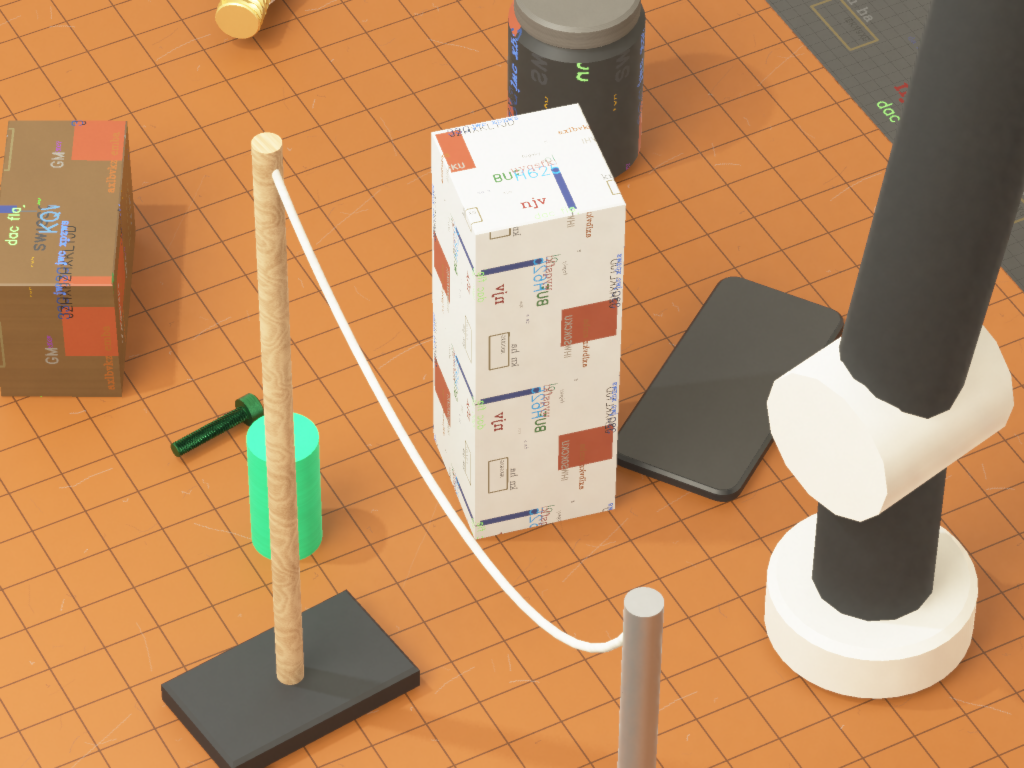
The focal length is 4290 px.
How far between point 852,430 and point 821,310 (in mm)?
294

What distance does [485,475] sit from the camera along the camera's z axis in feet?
6.747

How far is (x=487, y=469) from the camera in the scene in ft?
6.739

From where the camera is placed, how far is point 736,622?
2052 mm

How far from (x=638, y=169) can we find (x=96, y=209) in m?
0.309

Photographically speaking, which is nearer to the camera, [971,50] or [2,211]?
[971,50]

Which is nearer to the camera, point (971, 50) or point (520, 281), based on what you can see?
point (971, 50)

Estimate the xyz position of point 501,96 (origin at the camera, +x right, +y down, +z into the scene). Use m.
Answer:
(-0.006, -0.155, 2.315)

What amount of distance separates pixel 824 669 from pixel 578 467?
0.161m

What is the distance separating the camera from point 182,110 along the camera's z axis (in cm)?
230.5

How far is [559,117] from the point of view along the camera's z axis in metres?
1.996

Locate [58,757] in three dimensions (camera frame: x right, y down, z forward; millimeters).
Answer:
(-210, 173, 1990)

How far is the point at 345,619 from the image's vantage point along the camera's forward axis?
2031mm

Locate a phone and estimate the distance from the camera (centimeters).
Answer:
(722, 388), 215.0 centimeters

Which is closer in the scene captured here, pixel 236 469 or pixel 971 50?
pixel 971 50

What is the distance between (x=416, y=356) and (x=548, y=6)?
192 millimetres

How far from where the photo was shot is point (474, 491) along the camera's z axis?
206.4cm

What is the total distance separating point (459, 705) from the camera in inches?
79.29

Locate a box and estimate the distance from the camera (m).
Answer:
[526,318], 1.989 m
